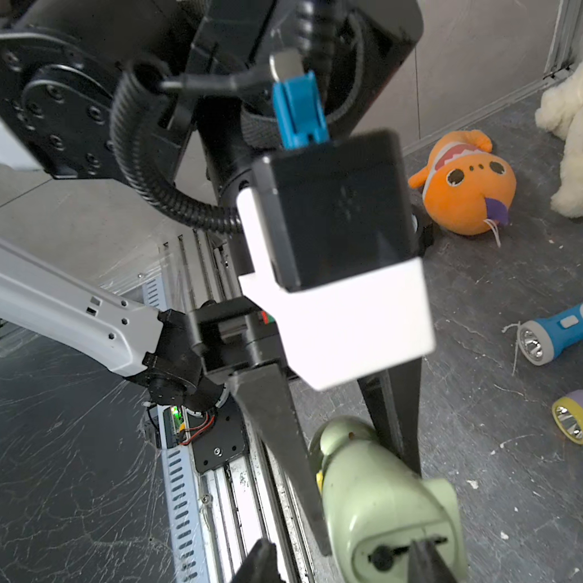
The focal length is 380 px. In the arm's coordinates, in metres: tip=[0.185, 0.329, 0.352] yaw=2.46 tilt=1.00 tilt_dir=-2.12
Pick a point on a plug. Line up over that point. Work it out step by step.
Plug: at (382, 559)
Going straight down, the gripper lands at: (359, 557)
Gap right in the image ≈ 0.006 m
Gap up in the image ≈ -0.001 m
Image right, in the arm's axes = (cos(yaw), sin(yaw)) = (cos(2.46), sin(2.46)) = (-0.777, 0.630)
Image up, in the arm's axes = (-sin(yaw), cos(yaw)) = (-0.630, -0.777)
Move = gap right · image right + gap up · image up = 0.006 · (-0.777, 0.630) + (-0.001) · (-0.630, -0.777) = (-0.004, 0.005) m
Target = tip + move = (0.185, 0.329) + (-0.004, 0.005) = (0.181, 0.334) m
Distance to move = √((-0.004)² + 0.005²) = 0.006 m
Lined up already (within 0.02 m)? 0.006 < 0.02, so yes
